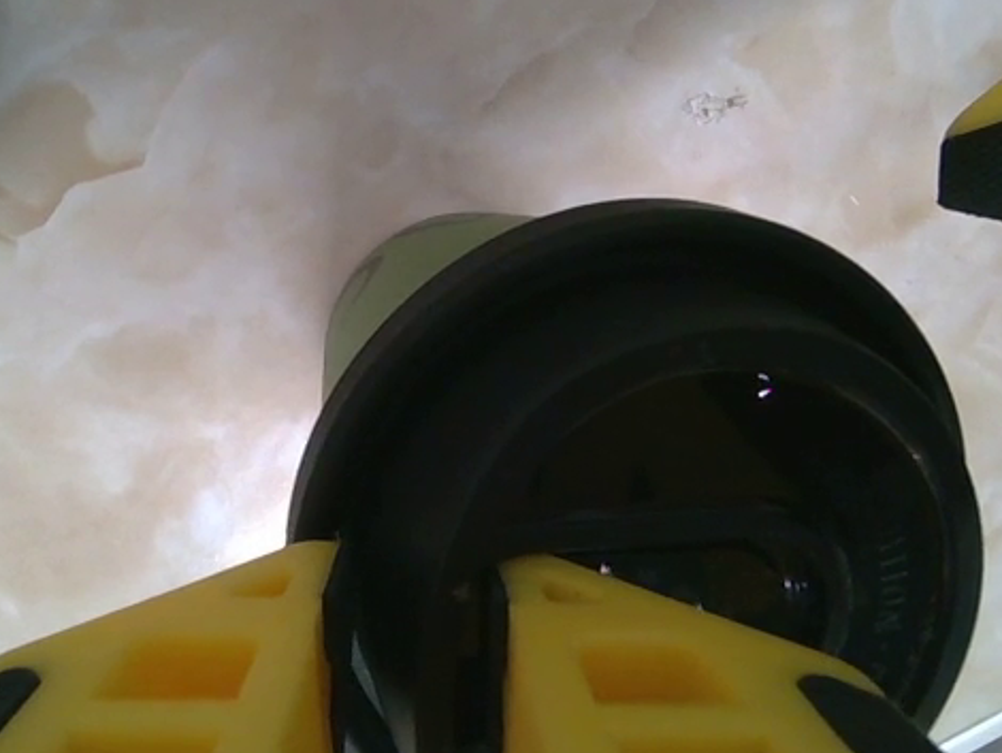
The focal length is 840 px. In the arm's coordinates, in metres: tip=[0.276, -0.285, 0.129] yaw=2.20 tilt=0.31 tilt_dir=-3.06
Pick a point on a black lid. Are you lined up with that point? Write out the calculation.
Black lid: pixel (683, 404)
Going straight down, the gripper lands at: (419, 586)
Error right in the image: about 0.031 m
Error up in the image: about 0.018 m
Image right, in the arm's axes = (cos(yaw), sin(yaw)) = (cos(2.20), sin(2.20)) = (-0.589, 0.808)
Image up, in the arm's axes = (-sin(yaw), cos(yaw)) = (-0.808, -0.589)
Move = error right * image right + error up * image up = 0.031 * (-0.589, 0.808) + 0.018 * (-0.808, -0.589) = (-0.033, 0.014) m
New position = tip + move = (0.276, -0.285) + (-0.033, 0.014) = (0.243, -0.271) m
Length of the move = sqrt((-0.033)^2 + 0.014^2) = 0.036 m
Lined up (within 0.02 m)? 0.036 >= 0.02, so no
